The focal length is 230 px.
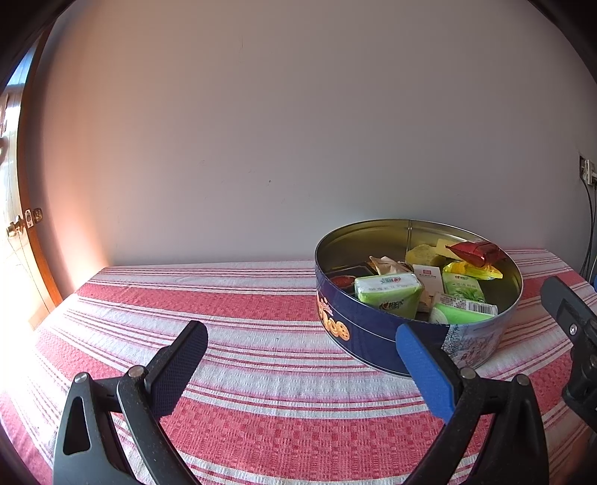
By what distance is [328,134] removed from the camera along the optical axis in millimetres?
297

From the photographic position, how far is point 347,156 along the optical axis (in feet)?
1.017

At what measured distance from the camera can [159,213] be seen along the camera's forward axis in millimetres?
370

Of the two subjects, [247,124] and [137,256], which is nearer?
[247,124]

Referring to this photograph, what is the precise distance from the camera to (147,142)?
0.306m

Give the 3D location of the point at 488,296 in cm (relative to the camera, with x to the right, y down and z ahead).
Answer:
(23.7, 5.1, 21.5)

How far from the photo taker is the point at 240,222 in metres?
0.370

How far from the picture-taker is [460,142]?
267mm

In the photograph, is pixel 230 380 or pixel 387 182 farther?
pixel 387 182

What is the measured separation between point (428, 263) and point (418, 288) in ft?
0.532

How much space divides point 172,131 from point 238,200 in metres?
0.176

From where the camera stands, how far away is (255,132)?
30.3 centimetres

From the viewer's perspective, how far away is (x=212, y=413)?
144 mm

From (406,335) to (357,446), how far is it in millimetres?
98

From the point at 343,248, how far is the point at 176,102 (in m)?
0.360

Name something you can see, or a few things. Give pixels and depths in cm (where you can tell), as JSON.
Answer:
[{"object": "tin", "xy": [358, 336], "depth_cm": 17.6}, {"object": "wooden door", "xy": [26, 231]}]

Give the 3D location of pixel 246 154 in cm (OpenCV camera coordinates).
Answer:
(-8.3, -15.4, 32.0)
